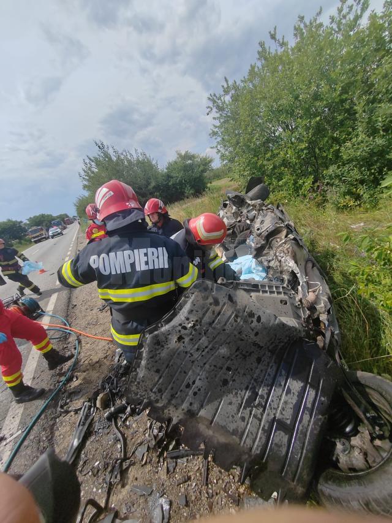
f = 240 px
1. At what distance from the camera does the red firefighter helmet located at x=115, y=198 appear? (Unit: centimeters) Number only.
144.6
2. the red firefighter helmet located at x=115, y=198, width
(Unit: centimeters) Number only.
24.5
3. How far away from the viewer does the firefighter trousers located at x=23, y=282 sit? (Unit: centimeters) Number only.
423.1
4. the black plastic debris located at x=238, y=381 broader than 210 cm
No.
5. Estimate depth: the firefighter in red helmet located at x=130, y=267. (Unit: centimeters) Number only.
135.1
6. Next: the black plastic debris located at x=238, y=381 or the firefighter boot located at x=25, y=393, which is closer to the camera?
black plastic debris
